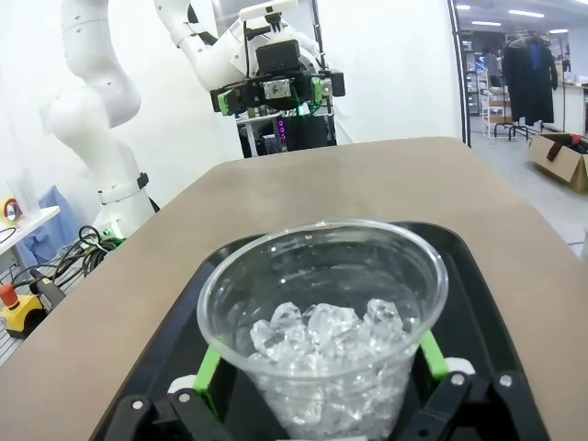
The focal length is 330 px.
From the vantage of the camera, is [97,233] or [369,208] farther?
[97,233]

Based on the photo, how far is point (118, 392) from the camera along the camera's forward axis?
0.204 metres

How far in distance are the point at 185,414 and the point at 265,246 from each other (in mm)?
86

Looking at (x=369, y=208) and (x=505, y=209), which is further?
(x=369, y=208)

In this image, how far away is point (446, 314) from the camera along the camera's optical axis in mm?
207

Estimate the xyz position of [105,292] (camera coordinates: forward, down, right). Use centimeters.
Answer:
(34.6, 7.1, -21.2)

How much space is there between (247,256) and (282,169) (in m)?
0.500

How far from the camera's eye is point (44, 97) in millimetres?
1661

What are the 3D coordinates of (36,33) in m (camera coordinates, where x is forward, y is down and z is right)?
(1.436, -1.284, -1.634)

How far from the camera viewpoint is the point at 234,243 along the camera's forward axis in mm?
370

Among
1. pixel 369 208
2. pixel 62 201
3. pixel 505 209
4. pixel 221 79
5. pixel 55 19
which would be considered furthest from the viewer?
pixel 62 201

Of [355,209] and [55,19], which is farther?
[55,19]

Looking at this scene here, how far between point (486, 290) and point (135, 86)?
77.8 cm

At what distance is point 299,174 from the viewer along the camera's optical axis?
0.581 m

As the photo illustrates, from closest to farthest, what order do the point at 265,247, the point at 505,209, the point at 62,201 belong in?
the point at 265,247 < the point at 505,209 < the point at 62,201

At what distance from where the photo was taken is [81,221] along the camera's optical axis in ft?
6.760

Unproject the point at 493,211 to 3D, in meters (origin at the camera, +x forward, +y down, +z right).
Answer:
(0.312, -0.021, 0.221)

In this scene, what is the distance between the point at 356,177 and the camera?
1.645 ft

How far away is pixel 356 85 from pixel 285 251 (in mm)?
2102

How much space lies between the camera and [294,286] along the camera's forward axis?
0.157 meters

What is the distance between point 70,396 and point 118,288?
16.0 centimetres

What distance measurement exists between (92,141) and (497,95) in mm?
4653

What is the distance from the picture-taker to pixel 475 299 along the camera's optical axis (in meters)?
0.209
